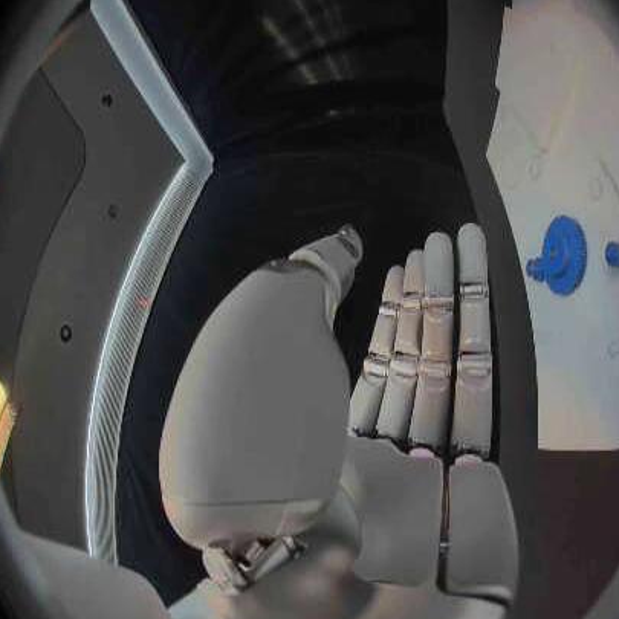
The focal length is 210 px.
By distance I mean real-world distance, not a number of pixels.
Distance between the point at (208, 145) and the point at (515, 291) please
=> 202.5 cm
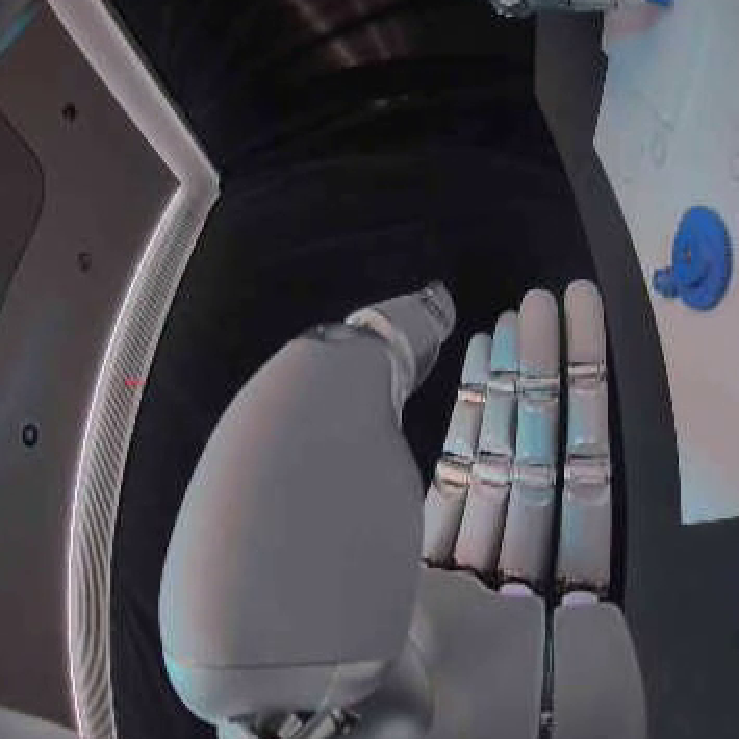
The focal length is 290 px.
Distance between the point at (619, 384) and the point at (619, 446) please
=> 6.3 cm
